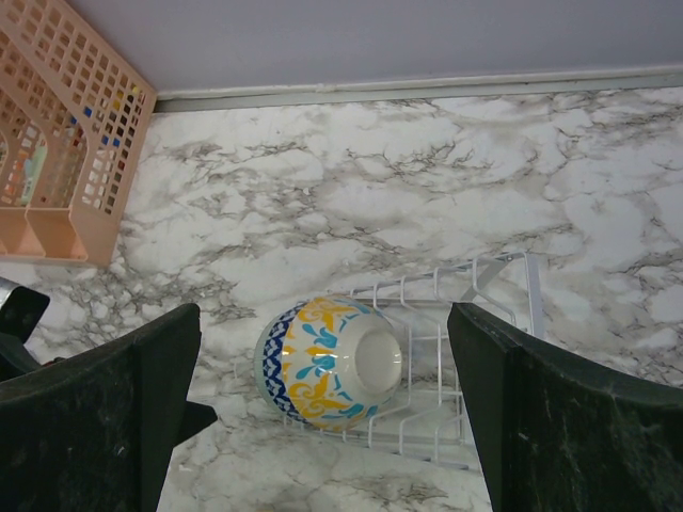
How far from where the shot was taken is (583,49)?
20.19 inches

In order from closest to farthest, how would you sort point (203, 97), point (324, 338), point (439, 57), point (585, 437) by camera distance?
point (585, 437) < point (324, 338) < point (439, 57) < point (203, 97)

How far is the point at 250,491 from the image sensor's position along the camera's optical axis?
1.626ft

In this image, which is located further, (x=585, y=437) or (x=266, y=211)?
(x=266, y=211)

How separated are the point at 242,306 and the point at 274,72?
0.36m

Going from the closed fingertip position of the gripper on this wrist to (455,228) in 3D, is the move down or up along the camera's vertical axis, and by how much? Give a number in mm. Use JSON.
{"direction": "up", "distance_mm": 55}

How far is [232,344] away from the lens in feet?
1.82

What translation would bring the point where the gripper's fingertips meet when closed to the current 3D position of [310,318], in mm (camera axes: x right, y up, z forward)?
(-21, -33, 207)

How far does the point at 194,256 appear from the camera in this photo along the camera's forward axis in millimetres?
611

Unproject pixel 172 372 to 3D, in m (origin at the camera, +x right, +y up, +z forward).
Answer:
(-0.051, -0.034, 0.124)

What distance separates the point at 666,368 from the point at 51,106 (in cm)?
86.2

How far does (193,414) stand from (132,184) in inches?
18.90

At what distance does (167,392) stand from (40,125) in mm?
664

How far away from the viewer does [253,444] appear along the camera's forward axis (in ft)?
1.67

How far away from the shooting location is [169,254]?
0.62m

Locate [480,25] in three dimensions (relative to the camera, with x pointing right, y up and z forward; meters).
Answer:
(0.166, 0.281, 0.503)

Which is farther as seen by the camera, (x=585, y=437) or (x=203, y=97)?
(x=203, y=97)

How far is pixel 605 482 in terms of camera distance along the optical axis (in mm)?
65

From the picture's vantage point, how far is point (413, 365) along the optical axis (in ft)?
1.61

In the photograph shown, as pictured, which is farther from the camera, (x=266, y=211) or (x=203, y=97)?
(x=203, y=97)

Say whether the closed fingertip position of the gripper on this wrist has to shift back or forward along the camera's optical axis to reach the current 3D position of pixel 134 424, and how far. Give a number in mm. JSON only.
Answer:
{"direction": "back", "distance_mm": 48}

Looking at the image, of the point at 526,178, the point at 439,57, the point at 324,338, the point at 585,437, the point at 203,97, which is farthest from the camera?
the point at 203,97

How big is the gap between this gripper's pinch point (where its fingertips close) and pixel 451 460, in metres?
0.38

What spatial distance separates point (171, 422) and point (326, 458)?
40.7 cm

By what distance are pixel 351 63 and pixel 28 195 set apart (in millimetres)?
542

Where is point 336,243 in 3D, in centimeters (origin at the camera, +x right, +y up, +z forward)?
(-0.9, 1.9, 56.0)

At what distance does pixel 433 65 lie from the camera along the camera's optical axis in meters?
0.58
